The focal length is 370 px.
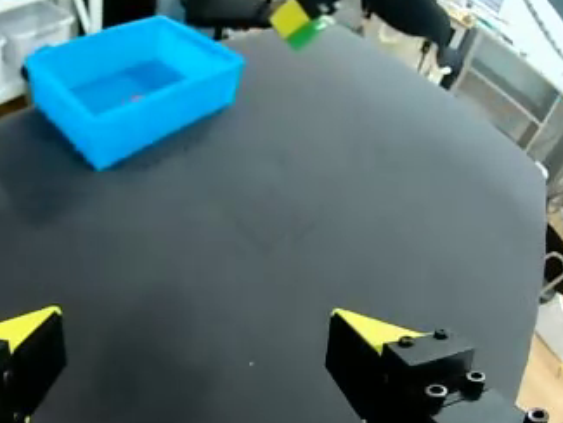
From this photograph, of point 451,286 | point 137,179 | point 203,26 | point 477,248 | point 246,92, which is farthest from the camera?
point 203,26

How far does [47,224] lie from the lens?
0.29 metres

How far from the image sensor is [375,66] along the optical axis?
2.406 ft

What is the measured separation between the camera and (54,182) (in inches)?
12.44

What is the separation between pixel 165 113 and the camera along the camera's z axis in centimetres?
37.7

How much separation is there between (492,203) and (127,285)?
0.55 meters

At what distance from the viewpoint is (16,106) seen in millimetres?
1237

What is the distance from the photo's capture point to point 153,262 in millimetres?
302

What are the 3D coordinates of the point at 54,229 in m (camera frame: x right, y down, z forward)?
(-0.204, 0.020, 0.286)

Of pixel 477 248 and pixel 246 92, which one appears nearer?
pixel 477 248

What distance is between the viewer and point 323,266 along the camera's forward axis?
0.36 m

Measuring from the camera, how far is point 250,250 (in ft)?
1.13

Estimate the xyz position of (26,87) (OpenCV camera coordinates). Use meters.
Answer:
(-0.995, -0.491, 1.132)

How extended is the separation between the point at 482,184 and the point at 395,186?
0.707 ft

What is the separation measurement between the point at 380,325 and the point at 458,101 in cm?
82.0

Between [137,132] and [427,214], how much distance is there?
14.77 inches

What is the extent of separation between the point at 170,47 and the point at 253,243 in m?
0.33

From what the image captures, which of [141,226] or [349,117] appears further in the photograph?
[349,117]

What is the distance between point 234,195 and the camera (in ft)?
1.25

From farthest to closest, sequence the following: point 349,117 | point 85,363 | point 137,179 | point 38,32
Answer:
1. point 38,32
2. point 349,117
3. point 137,179
4. point 85,363

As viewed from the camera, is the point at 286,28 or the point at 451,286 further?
the point at 451,286

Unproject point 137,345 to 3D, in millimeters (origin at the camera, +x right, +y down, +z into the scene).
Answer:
(-106, 107, 254)

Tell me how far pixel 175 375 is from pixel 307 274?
154mm
